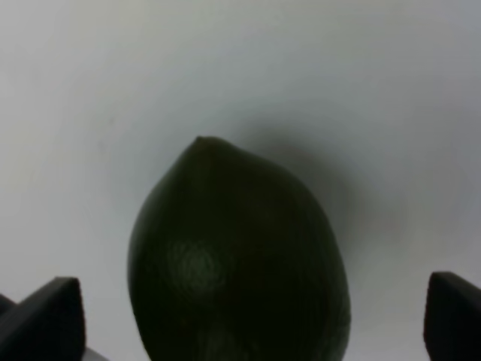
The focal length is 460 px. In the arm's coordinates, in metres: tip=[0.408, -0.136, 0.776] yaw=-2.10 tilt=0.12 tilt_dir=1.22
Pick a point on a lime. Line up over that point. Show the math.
Lime: at (240, 256)
Going straight down, the gripper lands at: (251, 295)
Error right in the picture ≈ -0.002 m
Error up in the picture ≈ 0.020 m
Picture right, in the arm's axes = (cos(yaw), sin(yaw)) = (cos(-2.10), sin(-2.10)) = (-0.505, -0.863)
Picture up, in the arm's axes = (-sin(yaw), cos(yaw)) = (0.863, -0.505)
Move = error right × picture right + error up × picture up = -0.002 × (-0.505, -0.863) + 0.020 × (0.863, -0.505) = (0.018, -0.008) m
Goal = tip + move = (0.408, -0.136) + (0.018, -0.008) = (0.426, -0.144) m
Length of the move = √(0.018² + (-0.008)²) = 0.01970 m
Already lined up (within 0.02 m)? 0.01970 < 0.02, so yes
